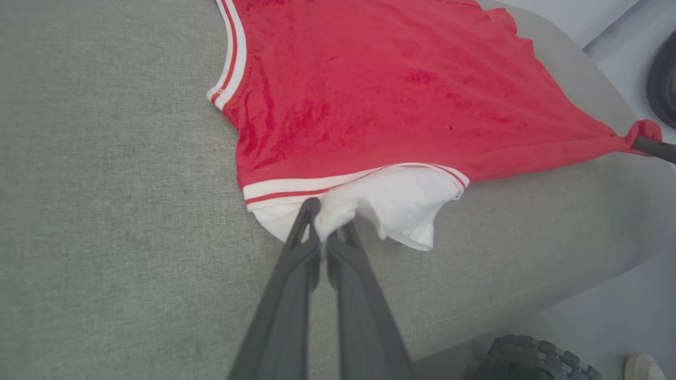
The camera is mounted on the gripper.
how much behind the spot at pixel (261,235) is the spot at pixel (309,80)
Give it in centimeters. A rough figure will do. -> approx. 5 centimeters
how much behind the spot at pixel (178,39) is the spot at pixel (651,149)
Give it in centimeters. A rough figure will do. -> approx. 6 centimeters
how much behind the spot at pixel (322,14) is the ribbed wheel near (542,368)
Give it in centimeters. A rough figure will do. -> approx. 20 centimeters
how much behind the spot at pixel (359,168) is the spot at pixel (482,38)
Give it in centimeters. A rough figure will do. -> approx. 15 centimeters
